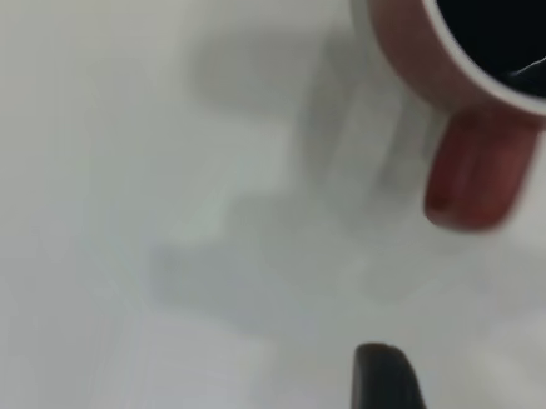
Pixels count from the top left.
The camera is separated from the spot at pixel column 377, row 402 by 105 mm.
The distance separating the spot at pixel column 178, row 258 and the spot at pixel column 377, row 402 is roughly 216 mm.
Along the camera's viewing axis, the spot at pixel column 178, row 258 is 314 mm out.
